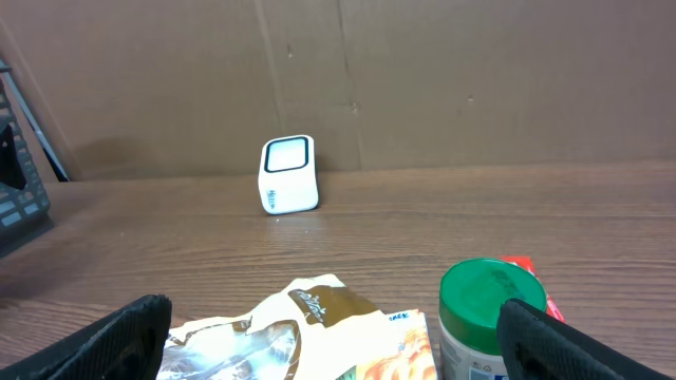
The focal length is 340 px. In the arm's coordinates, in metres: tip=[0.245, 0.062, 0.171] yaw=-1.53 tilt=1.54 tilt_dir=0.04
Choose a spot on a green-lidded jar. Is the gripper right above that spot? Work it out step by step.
Green-lidded jar: at (482, 281)
Where the gripper would land: below the image
Gap right in the image ~ 0.084 m
Gap up in the image ~ 0.108 m
Image right, in the arm's axes = (cos(yaw), sin(yaw)) = (cos(-1.53), sin(-1.53)) = (0.041, -0.999)
Image up, in the arm's axes = (-sin(yaw), cos(yaw)) = (0.999, 0.041)
Move = gap right * image right + gap up * image up = 0.084 * (0.041, -0.999) + 0.108 * (0.999, 0.041) = (0.111, -0.079) m
New position = tip + move = (0.245, 0.062) + (0.111, -0.079) = (0.356, -0.017) m
Distance to move = sqrt(0.111**2 + (-0.079)**2) = 0.136 m
Lined up (within 0.02 m)? 0.136 >= 0.02, so no
